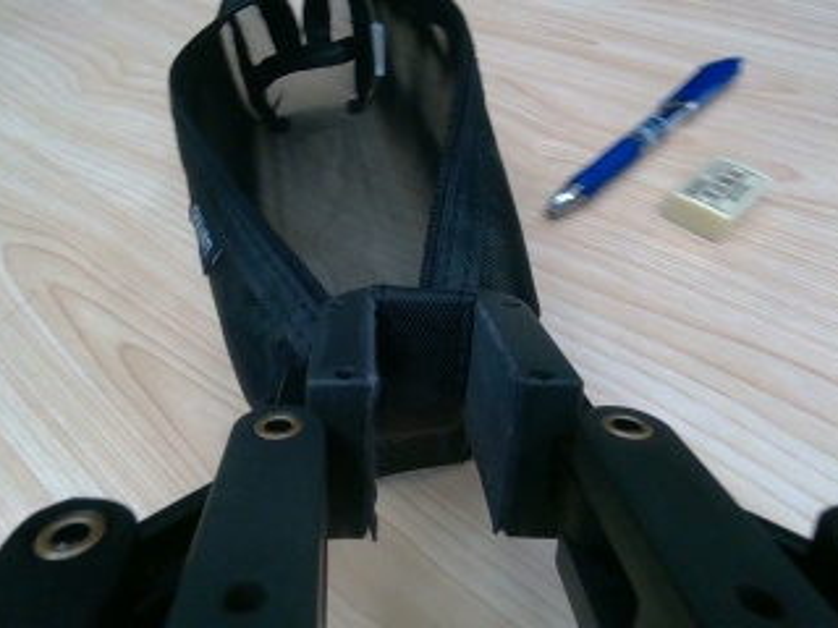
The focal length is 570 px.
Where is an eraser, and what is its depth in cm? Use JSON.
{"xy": [708, 202], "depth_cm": 20.6}
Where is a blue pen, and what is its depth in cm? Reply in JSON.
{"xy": [716, 71], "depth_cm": 26.5}
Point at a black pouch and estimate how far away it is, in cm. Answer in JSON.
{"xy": [346, 176], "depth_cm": 24.9}
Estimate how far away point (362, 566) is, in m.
0.150
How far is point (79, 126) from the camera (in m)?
0.301
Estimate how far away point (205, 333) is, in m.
0.205
